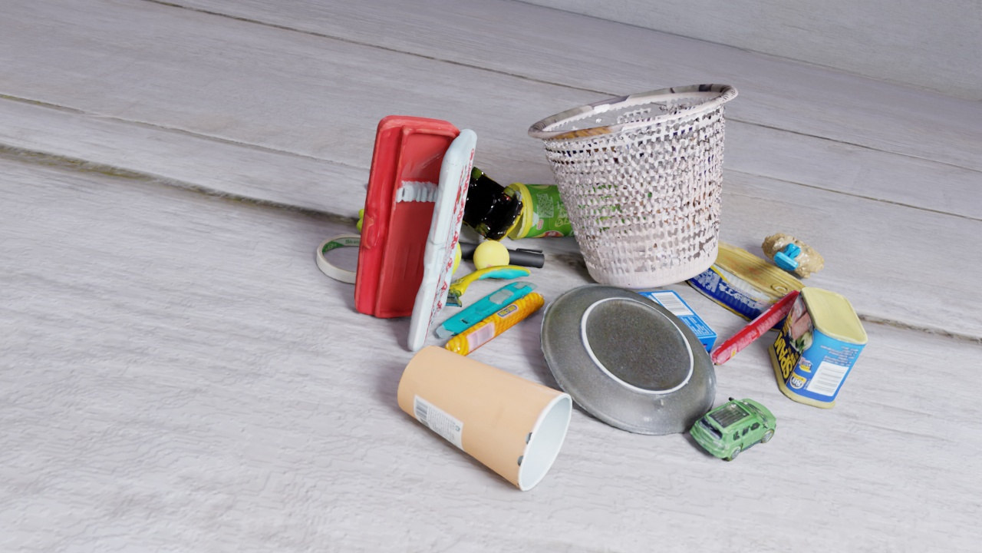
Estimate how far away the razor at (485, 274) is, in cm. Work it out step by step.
Opposite edges: (445, 305), (527, 268)
True span parallel to the image plane ≈ 9.5 cm
Span in pixels = √((527 - 445)² + (305 - 268)²) = 90 px
Focal length ≈ 700 px
Distance from the camera = focal length · true span / span in pixels = 700 · 9.5 / 90 = 73.9 cm
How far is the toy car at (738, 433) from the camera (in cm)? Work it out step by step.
Opposite edges: (702, 448), (766, 408)
True span parallel to the image plane ≈ 6.7 cm
Span in pixels = √((766 - 702)² + (448 - 408)²) = 75 px
Distance from the camera = focal length · true span / span in pixels = 700 · 6.7 / 75 = 62.5 cm
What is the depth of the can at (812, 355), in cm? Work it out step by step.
Opposite edges: (843, 297), (790, 398)
True span parallel to the image plane ≈ 11.8 cm
Span in pixels = √((843 - 790)² + (398 - 297)²) = 114 px
Distance from the camera = focal length · true span / span in pixels = 700 · 11.8 / 114 = 72.5 cm
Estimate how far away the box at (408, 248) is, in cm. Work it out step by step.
Opposite edges: (451, 123), (409, 350)
True span parallel to the image plane ≈ 20.5 cm
Span in pixels = √((451 - 409)² + (350 - 123)²) = 231 px
Distance from the camera = focal length · true span / span in pixels = 700 · 20.5 / 231 = 62.1 cm
